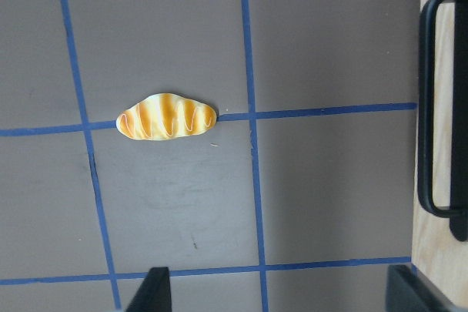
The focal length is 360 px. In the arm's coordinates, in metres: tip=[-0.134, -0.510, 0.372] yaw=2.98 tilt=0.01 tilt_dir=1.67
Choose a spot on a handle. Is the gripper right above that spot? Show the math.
Handle: pixel (455, 115)
Where the gripper would land: (265, 153)
Error right in the image ~ 0.151 m
Error up in the image ~ 0.060 m
Image right, in the arm's axes = (cos(yaw), sin(yaw)) = (cos(2.98), sin(2.98)) = (-0.987, 0.161)
Image up, in the arm's axes = (-sin(yaw), cos(yaw)) = (-0.161, -0.987)
Move = error right * image right + error up * image up = 0.151 * (-0.987, 0.161) + 0.060 * (-0.161, -0.987) = (-0.159, -0.035) m
Target = tip + move = (-0.134, -0.510) + (-0.159, -0.035) = (-0.293, -0.545) m
Length of the move = sqrt((-0.159)**2 + (-0.035)**2) = 0.163 m
Lined up (within 0.02 m)? 0.163 >= 0.02, so no
